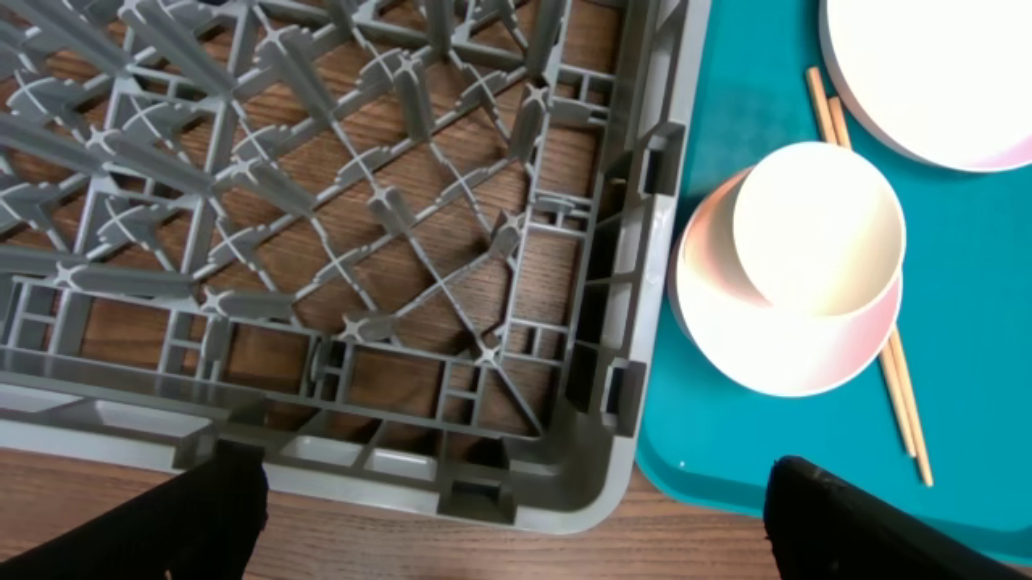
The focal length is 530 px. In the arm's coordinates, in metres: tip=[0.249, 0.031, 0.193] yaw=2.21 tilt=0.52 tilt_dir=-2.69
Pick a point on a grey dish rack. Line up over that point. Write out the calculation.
Grey dish rack: pixel (403, 242)
Where the gripper would land: (478, 370)
Gap right in the image ~ -0.043 m
Gap up in the image ~ 0.070 m
Image right, in the arm's axes = (cos(yaw), sin(yaw)) = (cos(2.21), sin(2.21)) = (-0.597, 0.803)
Image up, in the arm's axes = (-sin(yaw), cos(yaw)) = (-0.803, -0.597)
Move = gap right * image right + gap up * image up = -0.043 * (-0.597, 0.803) + 0.070 * (-0.803, -0.597) = (-0.031, -0.076) m
New position = tip + move = (0.249, 0.031) + (-0.031, -0.076) = (0.218, -0.045) m
Length of the move = sqrt((-0.031)**2 + (-0.076)**2) = 0.082 m
Lined up before the move (within 0.02 m)? 0.082 >= 0.02, so no
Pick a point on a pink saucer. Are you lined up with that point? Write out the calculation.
Pink saucer: pixel (774, 363)
Where the gripper would land: (478, 370)
Gap right in the image ~ 0.151 m
Gap up in the image ~ 0.007 m
Image right, in the arm's axes = (cos(yaw), sin(yaw)) = (cos(2.21), sin(2.21)) = (-0.597, 0.803)
Image up, in the arm's axes = (-sin(yaw), cos(yaw)) = (-0.803, -0.597)
Move = gap right * image right + gap up * image up = 0.151 * (-0.597, 0.803) + 0.007 * (-0.803, -0.597) = (-0.096, 0.117) m
New position = tip + move = (0.249, 0.031) + (-0.096, 0.117) = (0.153, 0.148) m
Length of the move = sqrt((-0.096)**2 + 0.117**2) = 0.151 m
Lined up (within 0.02 m)? 0.151 >= 0.02, so no
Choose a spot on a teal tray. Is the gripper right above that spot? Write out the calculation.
Teal tray: pixel (742, 97)
Where the gripper would land: (478, 370)
Gap right in the image ~ 0.156 m
Gap up in the image ~ 0.163 m
Image right, in the arm's axes = (cos(yaw), sin(yaw)) = (cos(2.21), sin(2.21)) = (-0.597, 0.803)
Image up, in the arm's axes = (-sin(yaw), cos(yaw)) = (-0.803, -0.597)
Move = gap right * image right + gap up * image up = 0.156 * (-0.597, 0.803) + 0.163 * (-0.803, -0.597) = (-0.224, 0.028) m
New position = tip + move = (0.249, 0.031) + (-0.224, 0.028) = (0.025, 0.059) m
Length of the move = sqrt((-0.224)**2 + 0.028**2) = 0.226 m
Lined up (within 0.02 m)? 0.226 >= 0.02, so no
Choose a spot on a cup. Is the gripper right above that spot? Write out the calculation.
Cup: pixel (815, 226)
Where the gripper would land: (478, 370)
Gap right in the image ~ 0.142 m
Gap up in the image ~ 0.070 m
Image right, in the arm's axes = (cos(yaw), sin(yaw)) = (cos(2.21), sin(2.21)) = (-0.597, 0.803)
Image up, in the arm's axes = (-sin(yaw), cos(yaw)) = (-0.803, -0.597)
Move = gap right * image right + gap up * image up = 0.142 * (-0.597, 0.803) + 0.070 * (-0.803, -0.597) = (-0.141, 0.072) m
New position = tip + move = (0.249, 0.031) + (-0.141, 0.072) = (0.108, 0.103) m
Length of the move = sqrt((-0.141)**2 + 0.072**2) = 0.158 m
Lined up (within 0.02 m)? 0.158 >= 0.02, so no
